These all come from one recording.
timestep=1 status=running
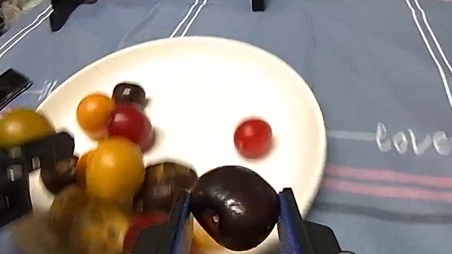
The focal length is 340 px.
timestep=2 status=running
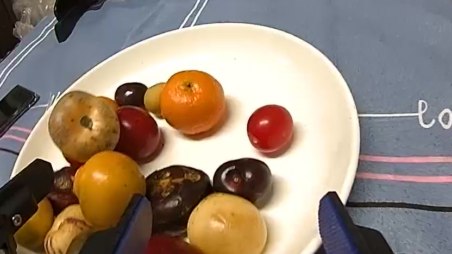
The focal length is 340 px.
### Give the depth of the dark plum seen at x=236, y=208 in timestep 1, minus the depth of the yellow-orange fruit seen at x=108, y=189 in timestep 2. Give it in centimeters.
-5.2

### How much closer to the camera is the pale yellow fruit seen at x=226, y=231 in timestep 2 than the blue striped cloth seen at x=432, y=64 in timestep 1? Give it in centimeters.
15.9

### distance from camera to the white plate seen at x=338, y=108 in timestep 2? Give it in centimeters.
19.3

